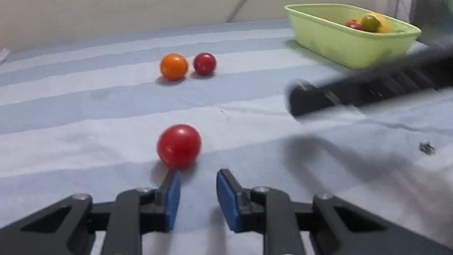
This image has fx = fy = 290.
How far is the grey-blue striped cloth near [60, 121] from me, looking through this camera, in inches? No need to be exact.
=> 9 in
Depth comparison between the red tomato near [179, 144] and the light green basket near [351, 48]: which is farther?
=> the light green basket
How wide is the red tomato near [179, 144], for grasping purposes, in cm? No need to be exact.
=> 3 cm
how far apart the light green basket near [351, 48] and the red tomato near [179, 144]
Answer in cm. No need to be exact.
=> 25 cm
